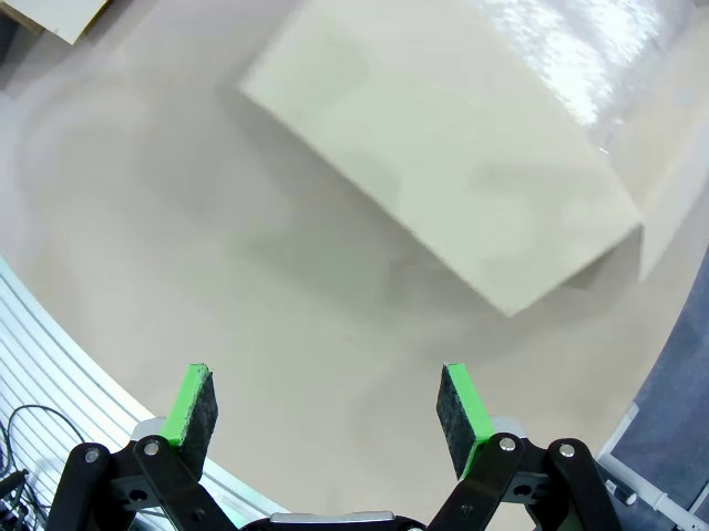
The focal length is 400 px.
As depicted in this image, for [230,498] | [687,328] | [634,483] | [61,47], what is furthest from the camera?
[687,328]

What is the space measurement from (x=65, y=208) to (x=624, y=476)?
1.604m

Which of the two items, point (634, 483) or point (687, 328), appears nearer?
point (634, 483)

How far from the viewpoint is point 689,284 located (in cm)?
36.2

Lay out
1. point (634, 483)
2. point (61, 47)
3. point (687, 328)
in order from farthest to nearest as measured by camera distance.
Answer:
1. point (687, 328)
2. point (634, 483)
3. point (61, 47)

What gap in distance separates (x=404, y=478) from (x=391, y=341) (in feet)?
0.463

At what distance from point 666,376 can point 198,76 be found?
5.963ft

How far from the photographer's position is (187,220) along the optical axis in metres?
0.340

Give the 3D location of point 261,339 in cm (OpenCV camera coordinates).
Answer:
(-8.2, 5.8, 34.6)

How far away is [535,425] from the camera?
35.7 cm

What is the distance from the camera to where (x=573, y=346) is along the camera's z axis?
1.168 ft

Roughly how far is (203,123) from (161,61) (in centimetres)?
9.0

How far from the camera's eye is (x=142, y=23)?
320mm

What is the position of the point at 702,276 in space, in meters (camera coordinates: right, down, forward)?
(1.506, 0.011, 1.266)

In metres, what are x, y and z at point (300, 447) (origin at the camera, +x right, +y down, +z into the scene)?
(-0.051, 0.163, 0.350)

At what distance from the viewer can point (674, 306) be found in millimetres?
361

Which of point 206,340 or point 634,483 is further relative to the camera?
point 634,483

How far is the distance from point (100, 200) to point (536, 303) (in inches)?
17.16

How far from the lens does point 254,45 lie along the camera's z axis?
0.328 meters

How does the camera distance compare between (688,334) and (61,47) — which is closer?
(61,47)

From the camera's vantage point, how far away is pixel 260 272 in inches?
13.52

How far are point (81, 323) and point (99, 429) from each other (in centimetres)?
26.0

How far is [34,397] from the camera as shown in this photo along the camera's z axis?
0.481 m
